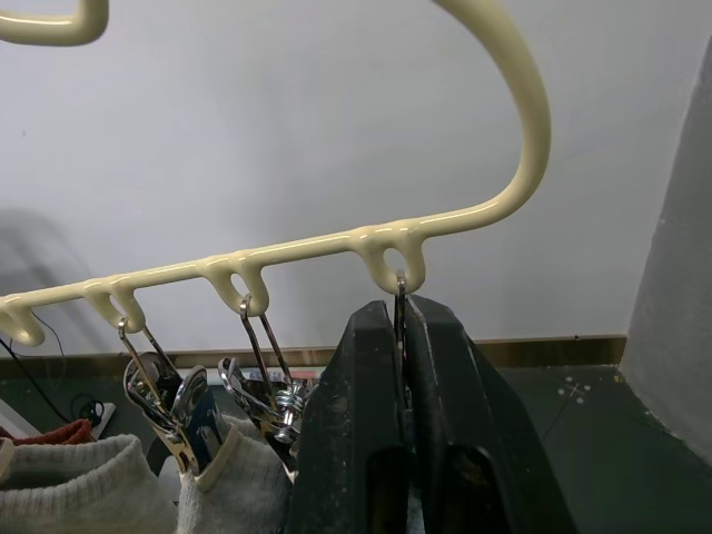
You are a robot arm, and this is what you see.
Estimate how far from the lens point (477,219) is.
11.2 centimetres

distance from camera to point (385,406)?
6.3 centimetres

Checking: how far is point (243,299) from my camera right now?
14.2 centimetres

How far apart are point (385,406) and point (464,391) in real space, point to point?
1.3 centimetres

